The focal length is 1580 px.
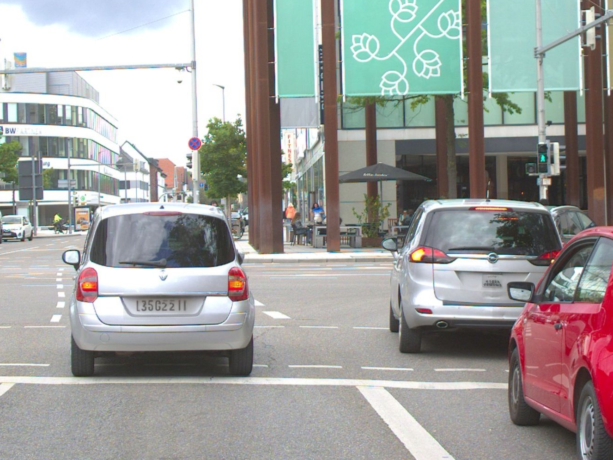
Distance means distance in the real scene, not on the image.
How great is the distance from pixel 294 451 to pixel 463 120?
44.4m

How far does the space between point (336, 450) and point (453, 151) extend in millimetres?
53200

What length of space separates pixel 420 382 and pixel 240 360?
1.73 m

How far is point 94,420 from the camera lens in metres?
11.6

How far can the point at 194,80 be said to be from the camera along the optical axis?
47.8 meters

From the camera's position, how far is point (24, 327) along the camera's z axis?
20.3m

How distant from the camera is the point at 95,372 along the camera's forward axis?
13.8 meters

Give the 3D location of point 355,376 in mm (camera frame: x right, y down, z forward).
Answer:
(465, 1375, 14987)

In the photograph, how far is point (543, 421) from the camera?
11209 mm

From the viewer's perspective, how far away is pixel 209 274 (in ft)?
44.4

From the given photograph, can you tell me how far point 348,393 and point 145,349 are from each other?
1.77m

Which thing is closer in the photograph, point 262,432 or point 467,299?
point 262,432

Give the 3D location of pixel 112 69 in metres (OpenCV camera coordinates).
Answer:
(-5.85, -4.84, 47.72)

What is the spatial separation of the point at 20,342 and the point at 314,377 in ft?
15.8

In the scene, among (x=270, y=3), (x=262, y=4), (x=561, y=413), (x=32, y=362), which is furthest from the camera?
(x=262, y=4)

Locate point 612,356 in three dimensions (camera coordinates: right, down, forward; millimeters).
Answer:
(1682, 689, 8762)

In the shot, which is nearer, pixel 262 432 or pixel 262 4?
pixel 262 432

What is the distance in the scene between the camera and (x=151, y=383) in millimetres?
13953

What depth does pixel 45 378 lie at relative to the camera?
46.9 ft

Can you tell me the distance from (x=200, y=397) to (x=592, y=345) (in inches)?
176

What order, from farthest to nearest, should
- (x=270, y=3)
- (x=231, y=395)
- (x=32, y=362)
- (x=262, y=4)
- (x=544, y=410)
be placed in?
(x=262, y=4) > (x=270, y=3) > (x=32, y=362) > (x=231, y=395) > (x=544, y=410)

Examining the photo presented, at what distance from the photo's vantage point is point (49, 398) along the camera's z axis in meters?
13.0

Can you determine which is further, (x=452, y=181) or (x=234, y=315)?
(x=452, y=181)
